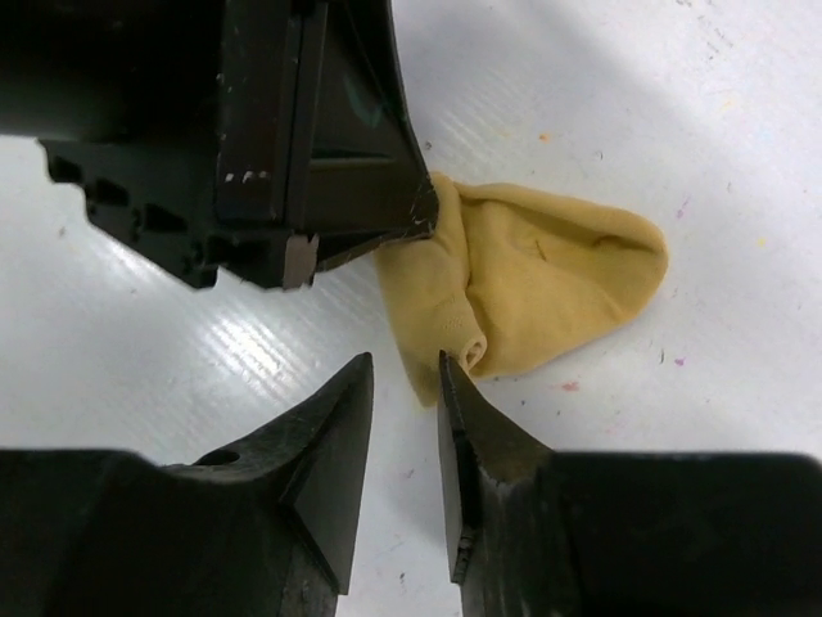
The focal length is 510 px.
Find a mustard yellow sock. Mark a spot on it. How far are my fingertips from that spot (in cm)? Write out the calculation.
Where the fingertips would meet: pixel (403, 368), depth ≈ 14.9 cm
Mustard yellow sock: pixel (527, 273), depth ≈ 17.5 cm
Ahead = object depth − fingertip depth = 17.5 − 14.9 = 2.6 cm
Right of the fingertips ≈ 4.2 cm
Down from the fingertips ≈ -3.0 cm
Straight-line distance = √(ahead² + right² + down²) = √(2.6² + 4.2² + (-3.0)²) = 5.8 cm
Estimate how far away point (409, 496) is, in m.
0.187
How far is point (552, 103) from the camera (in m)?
0.188
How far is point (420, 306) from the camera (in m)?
0.170
